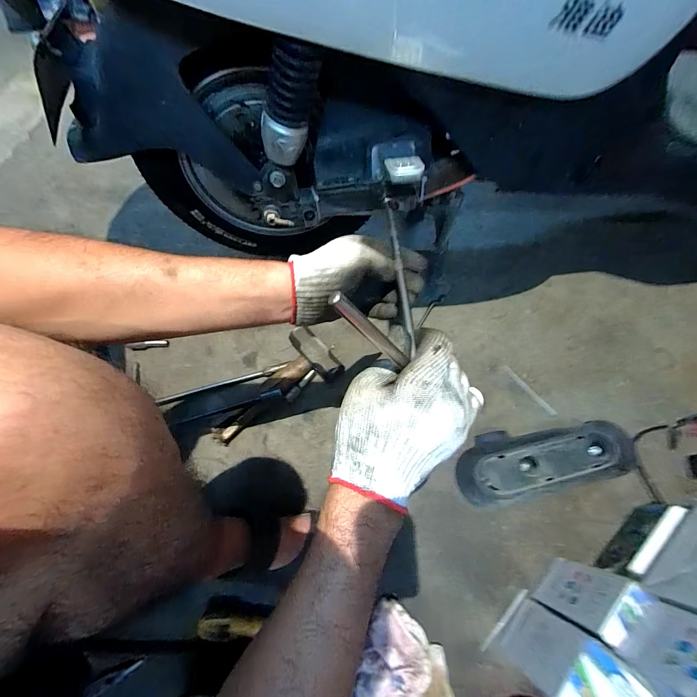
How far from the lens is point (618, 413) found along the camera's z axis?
0.574m

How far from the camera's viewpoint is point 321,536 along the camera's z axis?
0.192m

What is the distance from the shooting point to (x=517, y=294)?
69.1 centimetres

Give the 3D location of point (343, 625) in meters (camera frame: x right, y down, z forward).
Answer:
(-0.003, 0.155, 0.173)

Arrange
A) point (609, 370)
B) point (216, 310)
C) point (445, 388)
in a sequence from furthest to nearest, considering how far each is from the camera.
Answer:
point (609, 370) > point (216, 310) > point (445, 388)

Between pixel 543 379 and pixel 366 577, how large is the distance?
0.570m

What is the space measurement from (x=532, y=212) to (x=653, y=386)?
0.487 m

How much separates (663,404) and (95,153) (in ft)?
3.374

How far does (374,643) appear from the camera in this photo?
418 millimetres

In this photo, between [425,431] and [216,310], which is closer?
[425,431]

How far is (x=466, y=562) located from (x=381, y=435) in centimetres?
43.0

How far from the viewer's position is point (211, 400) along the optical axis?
593 millimetres

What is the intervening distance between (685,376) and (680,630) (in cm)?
51.3

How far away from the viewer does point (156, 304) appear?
249mm

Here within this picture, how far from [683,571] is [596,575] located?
0.283 ft

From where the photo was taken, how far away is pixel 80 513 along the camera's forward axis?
5.01 inches

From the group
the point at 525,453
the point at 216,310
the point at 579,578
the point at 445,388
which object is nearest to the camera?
the point at 445,388

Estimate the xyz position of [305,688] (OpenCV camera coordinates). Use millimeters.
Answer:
(-23, 179, 163)

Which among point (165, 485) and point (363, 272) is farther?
point (363, 272)

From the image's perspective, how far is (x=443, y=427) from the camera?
8.03 inches

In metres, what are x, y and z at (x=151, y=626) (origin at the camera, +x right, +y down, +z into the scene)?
(-0.291, 0.409, 0.455)

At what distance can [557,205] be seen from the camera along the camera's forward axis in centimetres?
80.8

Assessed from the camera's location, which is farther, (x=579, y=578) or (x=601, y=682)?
(x=579, y=578)
